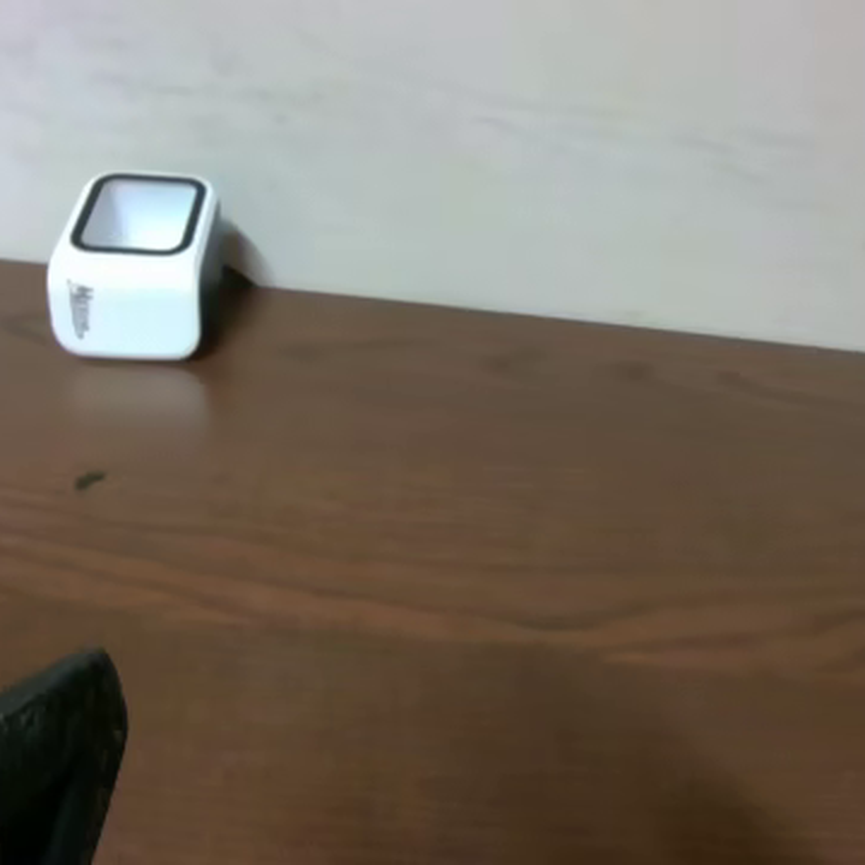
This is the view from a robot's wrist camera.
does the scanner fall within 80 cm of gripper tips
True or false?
true
